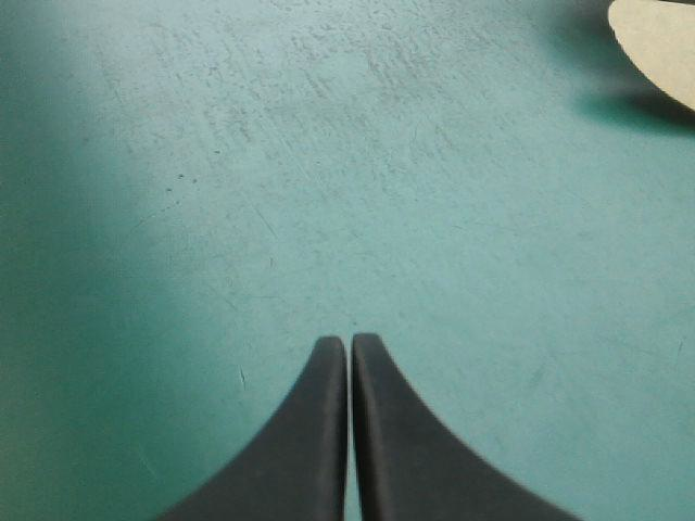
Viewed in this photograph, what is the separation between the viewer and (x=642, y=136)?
14.87 inches

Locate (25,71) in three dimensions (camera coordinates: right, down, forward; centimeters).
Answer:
(-24.8, -12.7, 42.4)

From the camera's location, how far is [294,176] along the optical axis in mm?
355

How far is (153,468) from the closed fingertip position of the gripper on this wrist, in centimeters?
16.6

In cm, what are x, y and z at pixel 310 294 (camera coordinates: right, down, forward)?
(-1.9, 3.4, 29.8)

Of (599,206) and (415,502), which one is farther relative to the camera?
(599,206)

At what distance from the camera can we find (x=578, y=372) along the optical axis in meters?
0.271

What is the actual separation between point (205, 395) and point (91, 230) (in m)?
0.133

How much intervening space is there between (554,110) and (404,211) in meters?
0.151

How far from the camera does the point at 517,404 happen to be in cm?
26.1

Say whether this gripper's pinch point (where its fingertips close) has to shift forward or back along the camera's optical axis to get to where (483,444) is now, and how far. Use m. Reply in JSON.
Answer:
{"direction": "forward", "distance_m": 0.129}

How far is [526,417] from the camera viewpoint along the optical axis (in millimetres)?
257

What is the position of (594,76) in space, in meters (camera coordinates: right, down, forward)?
(0.194, -0.122, 0.419)

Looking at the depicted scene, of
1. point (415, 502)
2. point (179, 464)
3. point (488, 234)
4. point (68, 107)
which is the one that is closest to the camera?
point (415, 502)

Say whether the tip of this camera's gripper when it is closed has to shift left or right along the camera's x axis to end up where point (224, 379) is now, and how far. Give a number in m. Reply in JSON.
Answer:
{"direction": "left", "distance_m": 0.061}

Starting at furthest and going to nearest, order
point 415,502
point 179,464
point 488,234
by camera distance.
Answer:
point 488,234
point 179,464
point 415,502

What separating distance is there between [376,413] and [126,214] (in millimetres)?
289

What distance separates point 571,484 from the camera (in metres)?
0.239

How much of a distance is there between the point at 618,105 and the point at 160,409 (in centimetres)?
36.7

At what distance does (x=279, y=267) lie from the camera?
1.014 ft

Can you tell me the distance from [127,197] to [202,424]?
16.1 centimetres

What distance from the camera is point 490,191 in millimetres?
346

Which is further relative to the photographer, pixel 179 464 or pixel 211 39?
pixel 211 39

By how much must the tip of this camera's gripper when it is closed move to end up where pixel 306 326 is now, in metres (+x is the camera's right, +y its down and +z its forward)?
(-0.021, 0.018, 0.166)

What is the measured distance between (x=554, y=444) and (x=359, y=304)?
114 mm

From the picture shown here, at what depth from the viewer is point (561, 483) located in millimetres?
239

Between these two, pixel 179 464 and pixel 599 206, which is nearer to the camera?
pixel 179 464
